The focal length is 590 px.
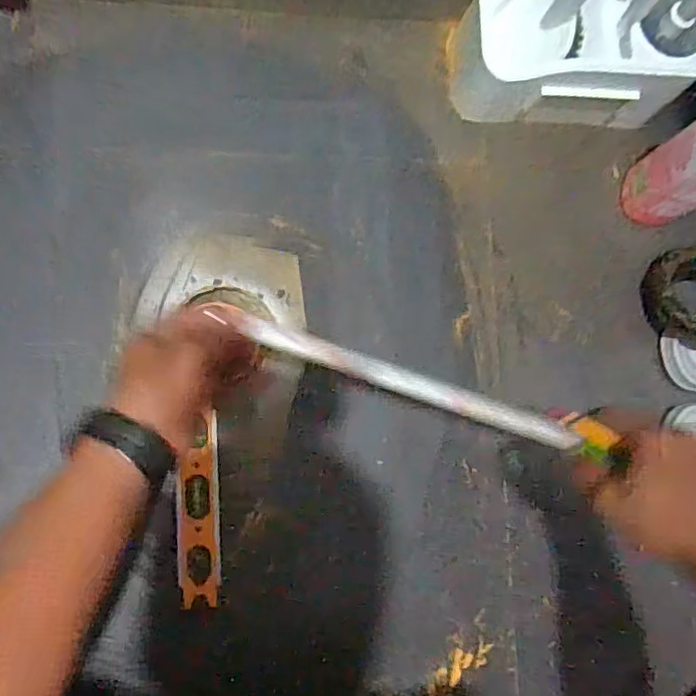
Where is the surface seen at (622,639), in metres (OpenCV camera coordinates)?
(0.278, 0.300, 0.601)

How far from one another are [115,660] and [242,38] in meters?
0.61

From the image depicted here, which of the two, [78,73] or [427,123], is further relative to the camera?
[427,123]

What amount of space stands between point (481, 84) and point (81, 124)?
0.40 meters

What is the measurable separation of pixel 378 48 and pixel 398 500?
46.8cm

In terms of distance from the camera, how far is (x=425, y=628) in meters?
0.57

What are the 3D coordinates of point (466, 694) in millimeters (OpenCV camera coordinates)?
(117, 345, 561)

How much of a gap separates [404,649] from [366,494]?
15.6 centimetres

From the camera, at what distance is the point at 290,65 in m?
0.64

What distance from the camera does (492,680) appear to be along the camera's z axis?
569 millimetres

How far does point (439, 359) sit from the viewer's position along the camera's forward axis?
61.9 centimetres

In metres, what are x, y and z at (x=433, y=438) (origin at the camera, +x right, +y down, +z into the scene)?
(0.085, 0.096, 0.602)

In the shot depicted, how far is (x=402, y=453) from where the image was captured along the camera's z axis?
0.60m

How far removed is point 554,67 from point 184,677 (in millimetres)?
663

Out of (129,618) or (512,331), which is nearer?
(129,618)

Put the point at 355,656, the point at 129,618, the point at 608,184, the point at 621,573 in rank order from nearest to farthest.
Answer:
1. the point at 129,618
2. the point at 355,656
3. the point at 621,573
4. the point at 608,184

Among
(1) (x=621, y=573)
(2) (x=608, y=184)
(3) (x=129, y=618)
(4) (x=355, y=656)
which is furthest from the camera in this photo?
(2) (x=608, y=184)

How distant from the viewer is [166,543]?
532 millimetres

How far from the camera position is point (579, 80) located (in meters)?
0.62

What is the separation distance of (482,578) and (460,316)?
0.881 feet

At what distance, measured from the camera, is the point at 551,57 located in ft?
2.00

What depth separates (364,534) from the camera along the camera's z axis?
0.58m
